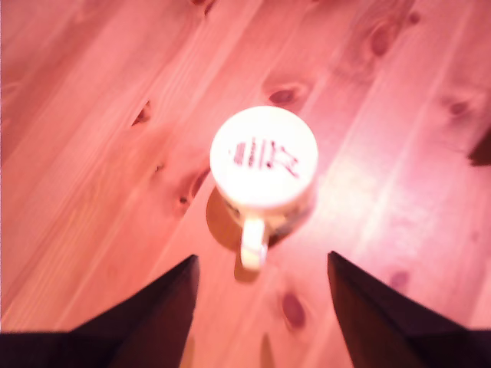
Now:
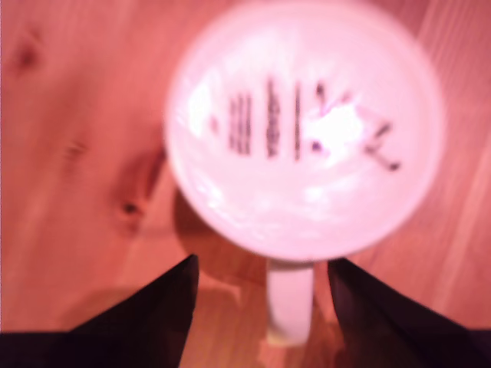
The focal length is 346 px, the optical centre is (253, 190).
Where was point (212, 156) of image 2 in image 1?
[227, 164]
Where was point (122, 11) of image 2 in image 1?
[195, 99]
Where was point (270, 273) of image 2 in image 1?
[245, 220]
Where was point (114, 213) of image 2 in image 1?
[174, 202]
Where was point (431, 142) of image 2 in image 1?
[313, 168]
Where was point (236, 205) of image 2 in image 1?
[233, 184]
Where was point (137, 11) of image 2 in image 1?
[203, 99]
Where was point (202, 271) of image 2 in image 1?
[216, 239]
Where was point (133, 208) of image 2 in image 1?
[185, 200]
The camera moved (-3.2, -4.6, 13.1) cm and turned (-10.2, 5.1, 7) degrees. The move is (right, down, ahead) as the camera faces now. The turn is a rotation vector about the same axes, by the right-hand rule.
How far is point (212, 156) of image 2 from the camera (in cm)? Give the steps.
In image 1: (227, 164)
Lens distortion: small
Without the rotation = (227, 164) rotated by (10.2, -5.1, -7) degrees = (188, 105)
Disparity in y = 105 - 156 = -51 px
Pixels from centre = 105 - 190 = -85 px
Depth = (focal length * move down - pixels from centre * move ahead) / disparity = (346 * (-4.6) - (-85) * 13.1) / (-51) = (-1591.6 - (-1113.5)) / (-51) = -478.1 / (-51) = 9.4 cm
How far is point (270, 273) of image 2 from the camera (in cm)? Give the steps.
In image 1: (245, 220)
Lens distortion: small
Without the rotation = (245, 220) rotated by (10.2, -5.1, -7) degrees = (214, 161)
Disparity in y = 161 - 273 = -112 px
Pixels from centre = 161 - 190 = -29 px
Depth = (focal length * move down - pixels from centre * move ahead) / disparity = (346 * (-4.6) - (-29) * 13.1) / (-112) = (-1591.6 - (-379.9)) / (-112) = -1211.7 / (-112) = 10.8 cm
